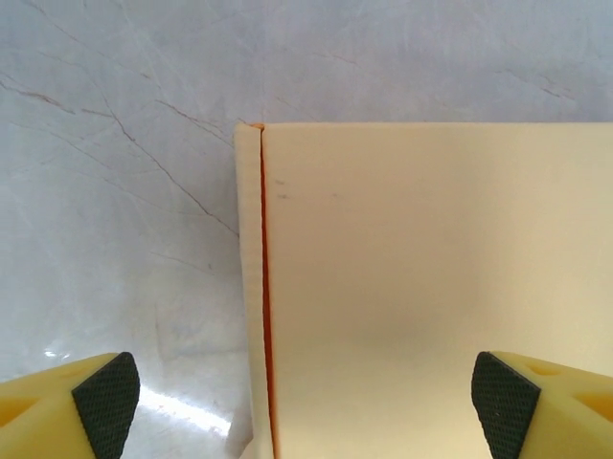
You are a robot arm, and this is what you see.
TCP lateral offset to the partly folded paper box @ 431,287 (mm; count right as positive)	37
up/down move to align with the partly folded paper box @ 431,287 (tool frame) (mm; count up as positive)	9
the partly folded paper box @ 431,287 offset from fingertips along pointing direction (mm)	23
